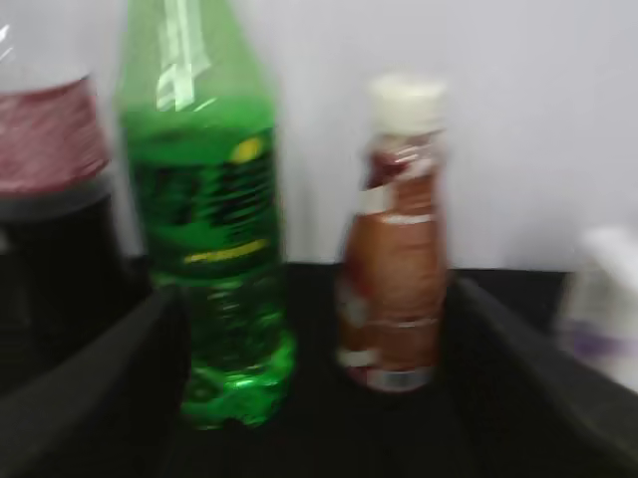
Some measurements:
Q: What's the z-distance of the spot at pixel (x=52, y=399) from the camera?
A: It's roughly 6.9 cm from the lens.
